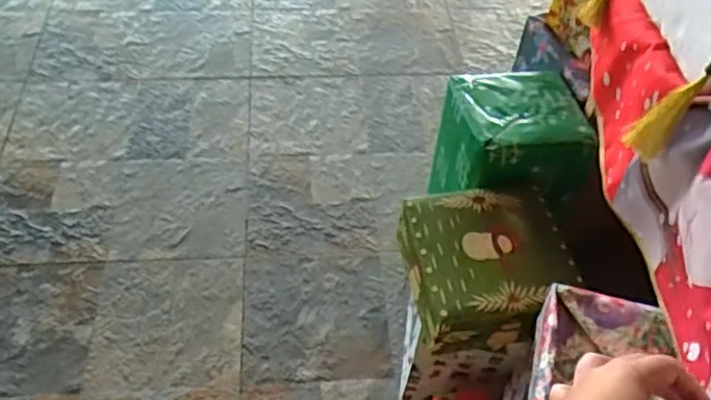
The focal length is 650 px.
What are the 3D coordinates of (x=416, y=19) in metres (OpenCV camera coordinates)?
(0.129, -0.380, 1.396)

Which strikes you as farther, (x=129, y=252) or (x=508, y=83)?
(x=129, y=252)

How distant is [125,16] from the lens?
138.5 centimetres

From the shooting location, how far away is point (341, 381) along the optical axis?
862 mm

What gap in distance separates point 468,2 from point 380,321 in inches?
33.26

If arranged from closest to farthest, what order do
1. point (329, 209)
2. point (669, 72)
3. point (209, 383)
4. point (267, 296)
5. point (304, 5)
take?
point (669, 72) → point (209, 383) → point (267, 296) → point (329, 209) → point (304, 5)

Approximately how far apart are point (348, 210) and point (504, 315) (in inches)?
18.64

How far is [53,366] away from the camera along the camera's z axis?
85.9 cm

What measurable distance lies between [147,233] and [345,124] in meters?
0.40

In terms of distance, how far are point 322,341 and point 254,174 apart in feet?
1.10

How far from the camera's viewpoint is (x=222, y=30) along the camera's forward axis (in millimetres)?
1351

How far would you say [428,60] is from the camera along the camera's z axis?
1.31 meters

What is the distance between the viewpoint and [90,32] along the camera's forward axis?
4.472 ft

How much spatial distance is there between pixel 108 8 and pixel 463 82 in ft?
3.11

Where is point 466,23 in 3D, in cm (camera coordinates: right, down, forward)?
(23.4, -37.1, 139.6)

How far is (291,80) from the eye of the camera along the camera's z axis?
49.48 inches

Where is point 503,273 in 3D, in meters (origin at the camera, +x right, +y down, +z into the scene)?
(0.144, 0.072, 0.635)

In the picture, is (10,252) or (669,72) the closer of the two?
(669,72)

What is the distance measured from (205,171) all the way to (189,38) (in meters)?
0.38

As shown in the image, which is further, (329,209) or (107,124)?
(107,124)

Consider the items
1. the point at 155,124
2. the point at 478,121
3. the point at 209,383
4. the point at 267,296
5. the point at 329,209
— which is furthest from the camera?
the point at 155,124

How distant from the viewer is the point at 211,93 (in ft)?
4.01

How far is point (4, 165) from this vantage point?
3.593ft
